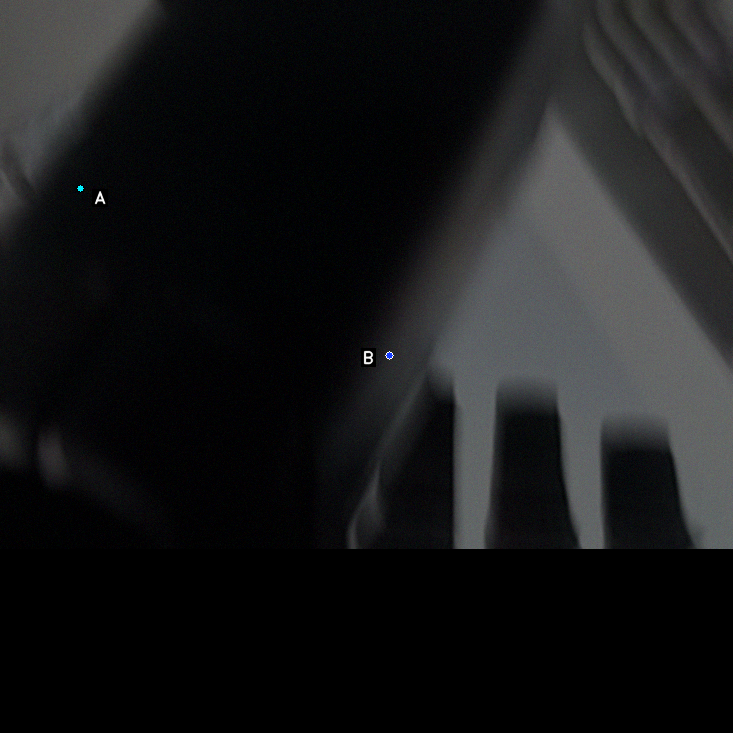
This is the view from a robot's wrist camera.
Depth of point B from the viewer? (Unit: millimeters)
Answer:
About 64 mm.
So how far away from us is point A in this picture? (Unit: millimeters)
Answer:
About 64 mm.
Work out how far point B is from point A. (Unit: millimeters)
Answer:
About 26 mm.
